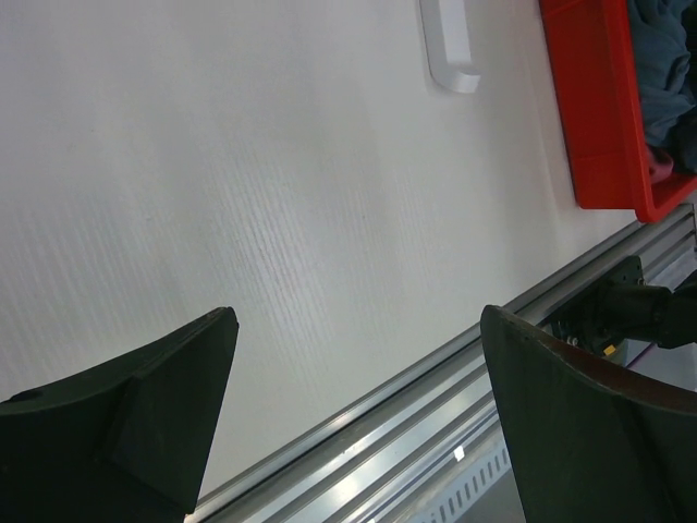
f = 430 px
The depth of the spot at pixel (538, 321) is 43.6 centimeters.
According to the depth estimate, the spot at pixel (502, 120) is 39.2 centimeters from the camera.
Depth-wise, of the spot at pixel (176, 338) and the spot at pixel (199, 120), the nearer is the spot at pixel (176, 338).
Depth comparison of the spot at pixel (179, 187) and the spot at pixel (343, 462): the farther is the spot at pixel (343, 462).
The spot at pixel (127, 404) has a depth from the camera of 8.1 centimeters.
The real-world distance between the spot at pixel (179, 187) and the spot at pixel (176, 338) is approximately 14.8 centimeters.
